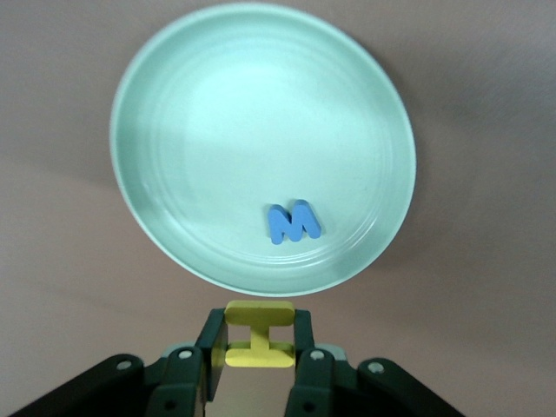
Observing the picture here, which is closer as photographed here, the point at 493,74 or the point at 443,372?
the point at 493,74

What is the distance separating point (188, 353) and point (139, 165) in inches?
6.48

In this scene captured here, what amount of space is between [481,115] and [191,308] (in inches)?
11.38

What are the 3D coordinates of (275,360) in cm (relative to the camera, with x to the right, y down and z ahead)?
(-0.2, 6.7, 15.1)

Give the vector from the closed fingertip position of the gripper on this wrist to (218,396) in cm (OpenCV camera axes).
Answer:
(-6.3, 15.7, 23.3)

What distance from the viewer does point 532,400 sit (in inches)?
12.40

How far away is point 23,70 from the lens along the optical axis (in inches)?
9.36

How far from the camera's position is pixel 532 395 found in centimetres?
31.2

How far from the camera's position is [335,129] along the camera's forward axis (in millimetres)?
218

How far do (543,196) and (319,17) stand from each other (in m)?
0.19

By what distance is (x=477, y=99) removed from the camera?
200 mm

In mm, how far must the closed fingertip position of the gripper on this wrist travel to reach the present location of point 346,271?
102

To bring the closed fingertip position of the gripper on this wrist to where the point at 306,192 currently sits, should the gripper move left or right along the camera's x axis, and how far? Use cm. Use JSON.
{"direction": "right", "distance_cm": 2.9}

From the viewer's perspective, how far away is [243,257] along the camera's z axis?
0.28m

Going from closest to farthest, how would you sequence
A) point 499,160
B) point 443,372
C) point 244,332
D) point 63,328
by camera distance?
point 244,332 < point 499,160 < point 443,372 < point 63,328

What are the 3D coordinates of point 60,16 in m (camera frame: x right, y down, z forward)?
(-0.142, -0.127, 0.216)

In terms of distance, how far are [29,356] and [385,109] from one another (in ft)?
1.65

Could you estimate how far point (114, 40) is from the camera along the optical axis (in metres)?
0.22

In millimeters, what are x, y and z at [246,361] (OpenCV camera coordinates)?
(-16, 67, 151)

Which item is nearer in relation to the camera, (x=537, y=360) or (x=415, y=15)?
(x=415, y=15)

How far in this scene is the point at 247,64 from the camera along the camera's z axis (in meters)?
0.21

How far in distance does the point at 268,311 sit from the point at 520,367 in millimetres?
281

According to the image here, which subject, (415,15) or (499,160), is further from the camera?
(499,160)

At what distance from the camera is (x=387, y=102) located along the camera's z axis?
0.615ft

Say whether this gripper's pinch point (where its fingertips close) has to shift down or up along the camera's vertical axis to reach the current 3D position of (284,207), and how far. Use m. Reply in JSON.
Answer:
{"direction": "up", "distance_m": 0.066}

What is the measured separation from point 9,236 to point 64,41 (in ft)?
0.67

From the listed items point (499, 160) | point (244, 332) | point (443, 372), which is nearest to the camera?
point (244, 332)
